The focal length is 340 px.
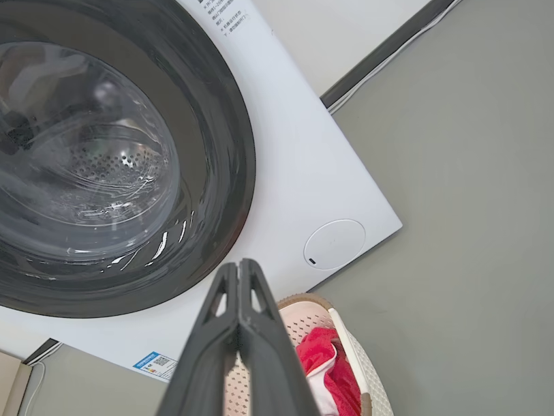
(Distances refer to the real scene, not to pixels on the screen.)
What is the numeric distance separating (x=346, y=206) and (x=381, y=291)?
171mm

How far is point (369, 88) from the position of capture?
41.48 inches

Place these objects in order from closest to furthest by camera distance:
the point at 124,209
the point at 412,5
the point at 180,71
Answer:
1. the point at 180,71
2. the point at 124,209
3. the point at 412,5

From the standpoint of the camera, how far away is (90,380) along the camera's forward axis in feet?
3.12

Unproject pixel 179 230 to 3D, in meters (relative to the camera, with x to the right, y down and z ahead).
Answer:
(-0.149, 0.033, 0.501)

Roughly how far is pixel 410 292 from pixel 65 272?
55.7 cm

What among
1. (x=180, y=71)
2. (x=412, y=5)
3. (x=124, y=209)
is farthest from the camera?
(x=412, y=5)

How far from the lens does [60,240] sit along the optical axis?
0.50 metres

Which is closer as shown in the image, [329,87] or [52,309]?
[52,309]

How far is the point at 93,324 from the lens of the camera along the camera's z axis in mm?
558

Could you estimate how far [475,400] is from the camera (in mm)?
415

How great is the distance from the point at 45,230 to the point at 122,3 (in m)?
0.35

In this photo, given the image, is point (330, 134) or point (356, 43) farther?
point (356, 43)

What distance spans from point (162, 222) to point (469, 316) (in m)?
0.46

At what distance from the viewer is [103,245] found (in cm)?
51.8

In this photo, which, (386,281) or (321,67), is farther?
(321,67)

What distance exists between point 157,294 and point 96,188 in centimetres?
19.5

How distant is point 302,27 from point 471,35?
406 mm

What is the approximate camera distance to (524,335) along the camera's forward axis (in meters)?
0.43

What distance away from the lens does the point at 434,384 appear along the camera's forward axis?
0.45m

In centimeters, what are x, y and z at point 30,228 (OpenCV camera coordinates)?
(-37.8, 2.9, 47.3)

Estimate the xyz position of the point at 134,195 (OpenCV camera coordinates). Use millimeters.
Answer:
(-218, -20, 500)

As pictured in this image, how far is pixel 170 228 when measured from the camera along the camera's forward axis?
503 mm
